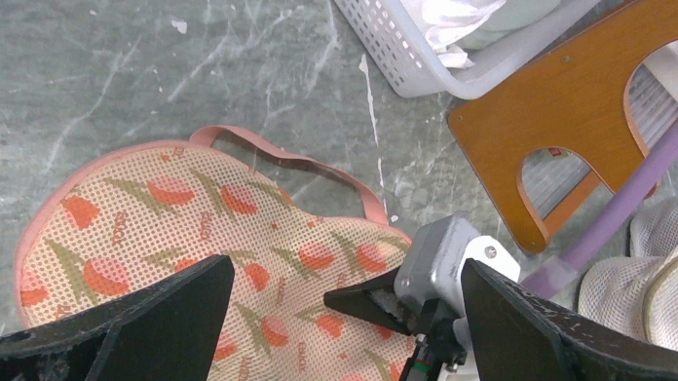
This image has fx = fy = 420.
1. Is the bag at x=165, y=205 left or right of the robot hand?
Left, as far as I can tell.
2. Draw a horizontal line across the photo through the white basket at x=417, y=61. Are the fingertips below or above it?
In the photo, the fingertips are below the white basket at x=417, y=61.
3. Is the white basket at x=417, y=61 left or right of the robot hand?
Right, as far as I can tell.
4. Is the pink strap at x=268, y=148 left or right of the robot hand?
Left, as far as I can tell.
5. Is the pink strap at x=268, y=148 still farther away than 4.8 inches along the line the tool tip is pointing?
yes
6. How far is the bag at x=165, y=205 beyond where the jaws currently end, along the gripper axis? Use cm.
Around 9.8 centimeters to go.
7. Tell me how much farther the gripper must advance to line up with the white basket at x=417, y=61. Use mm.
263 millimeters along the approach axis.
